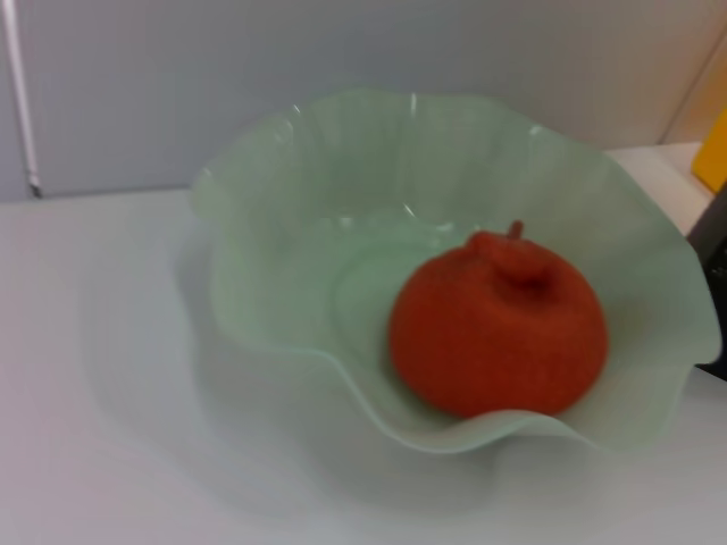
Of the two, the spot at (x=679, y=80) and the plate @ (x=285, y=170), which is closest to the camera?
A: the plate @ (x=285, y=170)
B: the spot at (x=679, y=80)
A
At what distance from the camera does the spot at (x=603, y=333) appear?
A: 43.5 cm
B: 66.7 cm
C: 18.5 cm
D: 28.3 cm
D
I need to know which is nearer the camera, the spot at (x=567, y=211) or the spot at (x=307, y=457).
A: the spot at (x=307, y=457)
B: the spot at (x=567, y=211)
A
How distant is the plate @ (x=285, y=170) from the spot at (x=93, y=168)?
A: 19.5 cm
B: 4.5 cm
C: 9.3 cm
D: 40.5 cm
C
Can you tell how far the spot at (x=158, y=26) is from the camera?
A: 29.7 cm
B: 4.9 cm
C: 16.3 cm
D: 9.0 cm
A
